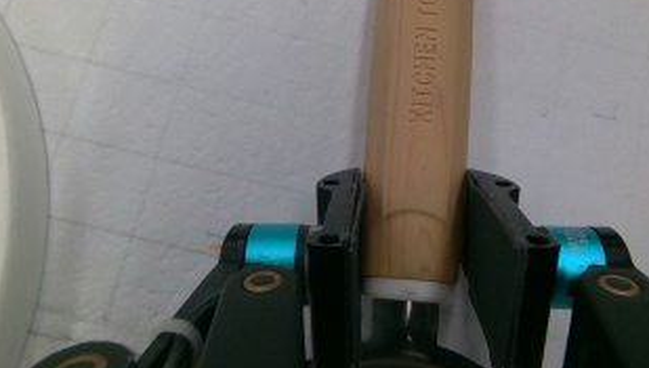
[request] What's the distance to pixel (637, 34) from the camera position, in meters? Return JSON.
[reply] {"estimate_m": 0.116}
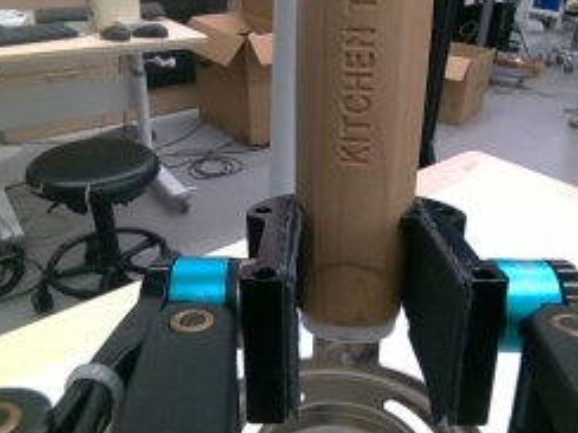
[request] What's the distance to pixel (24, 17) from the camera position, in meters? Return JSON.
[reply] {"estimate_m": 1.571}
